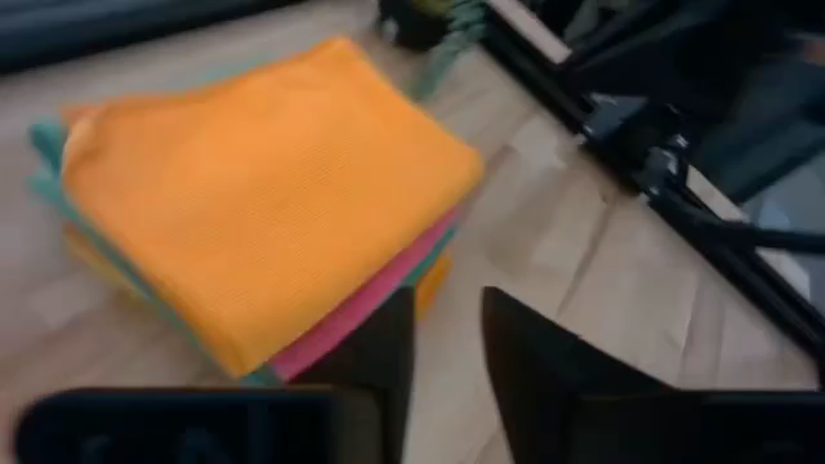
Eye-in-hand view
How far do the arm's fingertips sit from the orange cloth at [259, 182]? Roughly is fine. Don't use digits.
one hundred forty-three millimetres
